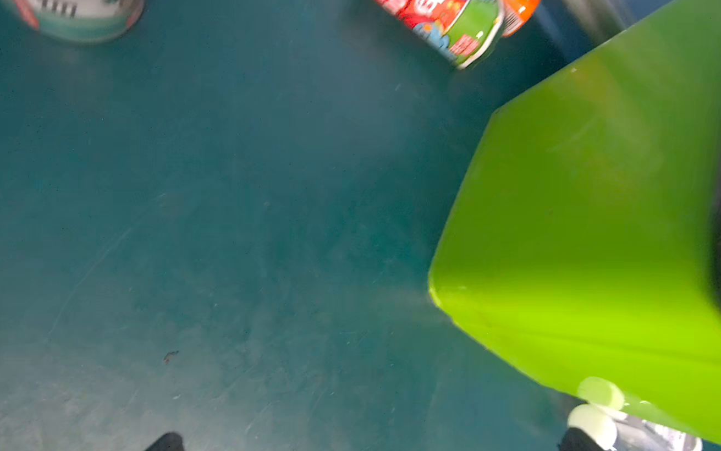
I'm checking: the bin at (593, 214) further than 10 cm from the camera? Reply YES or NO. YES
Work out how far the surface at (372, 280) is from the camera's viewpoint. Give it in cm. 31.1 cm
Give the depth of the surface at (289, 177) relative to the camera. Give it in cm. 28.9 cm
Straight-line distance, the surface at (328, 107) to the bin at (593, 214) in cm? 20.8 cm
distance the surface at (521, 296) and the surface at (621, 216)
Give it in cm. 7.7 cm
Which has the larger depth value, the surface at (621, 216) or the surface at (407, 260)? the surface at (407, 260)
